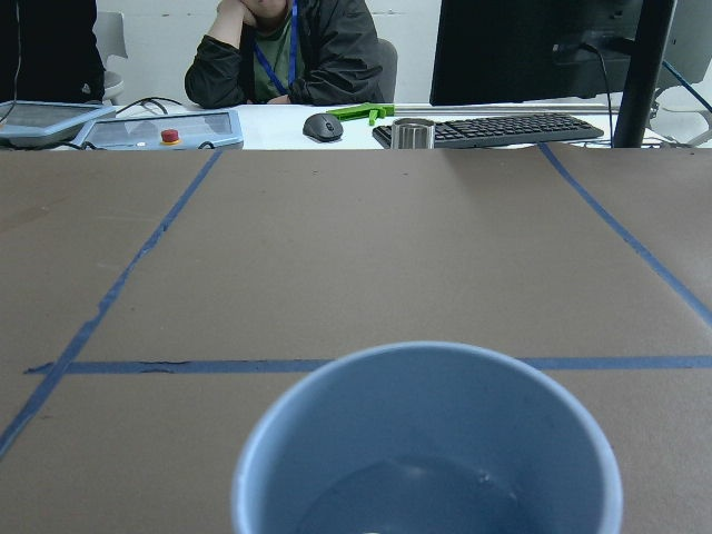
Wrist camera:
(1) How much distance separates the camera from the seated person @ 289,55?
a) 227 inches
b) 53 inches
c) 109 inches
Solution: b)
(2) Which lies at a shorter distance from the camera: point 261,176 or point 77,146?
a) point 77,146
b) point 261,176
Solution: b)
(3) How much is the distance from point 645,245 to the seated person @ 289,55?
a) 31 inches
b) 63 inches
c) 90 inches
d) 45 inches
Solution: d)
